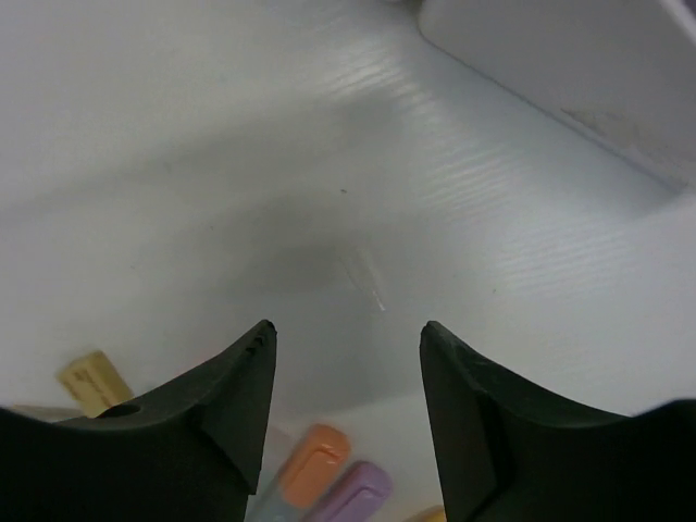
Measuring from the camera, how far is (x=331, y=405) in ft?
0.740

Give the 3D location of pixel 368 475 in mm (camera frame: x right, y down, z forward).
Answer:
(8, 114, 229)

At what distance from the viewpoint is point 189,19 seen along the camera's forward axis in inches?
6.74

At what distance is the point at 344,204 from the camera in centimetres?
19.2

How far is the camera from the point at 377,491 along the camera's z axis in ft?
0.746

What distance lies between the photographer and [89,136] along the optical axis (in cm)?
18.7

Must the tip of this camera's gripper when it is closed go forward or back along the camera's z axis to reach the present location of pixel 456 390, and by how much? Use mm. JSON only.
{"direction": "back", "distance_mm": 49}

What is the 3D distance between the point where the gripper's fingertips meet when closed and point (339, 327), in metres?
0.063

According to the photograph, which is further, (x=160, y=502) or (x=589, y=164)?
(x=589, y=164)

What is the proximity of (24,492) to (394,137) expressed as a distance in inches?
6.64

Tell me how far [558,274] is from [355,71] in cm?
12.9

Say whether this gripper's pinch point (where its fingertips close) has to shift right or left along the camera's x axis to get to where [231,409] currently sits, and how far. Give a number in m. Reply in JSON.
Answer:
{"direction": "left", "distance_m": 0.024}

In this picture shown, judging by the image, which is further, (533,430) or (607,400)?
(607,400)

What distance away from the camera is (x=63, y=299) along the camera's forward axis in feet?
0.698

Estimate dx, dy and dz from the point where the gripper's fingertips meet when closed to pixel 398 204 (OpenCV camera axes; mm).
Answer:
(22, -50, 43)

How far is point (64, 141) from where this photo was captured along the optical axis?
188 mm

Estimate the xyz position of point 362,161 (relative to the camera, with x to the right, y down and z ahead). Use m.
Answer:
(0.004, -0.045, 0.186)

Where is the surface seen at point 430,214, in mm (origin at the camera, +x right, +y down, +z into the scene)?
(34, -22, 192)

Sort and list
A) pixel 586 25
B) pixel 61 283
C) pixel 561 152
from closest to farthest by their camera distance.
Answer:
pixel 586 25, pixel 561 152, pixel 61 283

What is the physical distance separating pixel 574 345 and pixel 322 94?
0.552 ft

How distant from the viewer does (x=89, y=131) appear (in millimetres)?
187

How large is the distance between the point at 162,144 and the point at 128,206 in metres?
0.034

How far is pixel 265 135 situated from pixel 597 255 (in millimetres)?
159

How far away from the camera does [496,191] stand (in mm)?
188

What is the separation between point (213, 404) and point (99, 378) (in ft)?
0.561

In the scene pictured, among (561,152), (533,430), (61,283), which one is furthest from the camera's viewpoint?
(61,283)

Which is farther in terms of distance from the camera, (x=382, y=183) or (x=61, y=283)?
(x=61, y=283)
